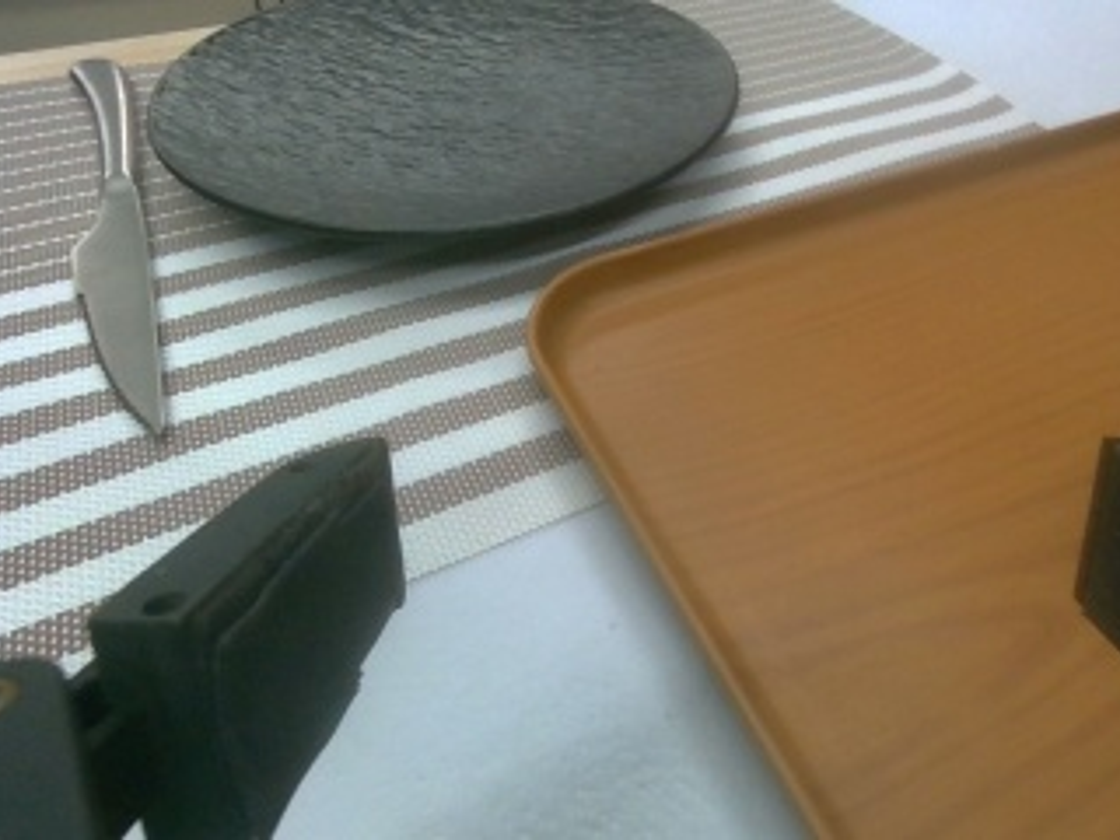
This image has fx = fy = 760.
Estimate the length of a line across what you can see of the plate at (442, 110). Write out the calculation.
Physical span ≈ 19.6 cm
Opposite edges: (148, 119), (729, 119)
Apparent span = 729 − 148 = 581 px
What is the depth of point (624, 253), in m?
0.226
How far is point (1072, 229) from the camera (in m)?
0.263
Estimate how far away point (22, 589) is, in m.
0.160
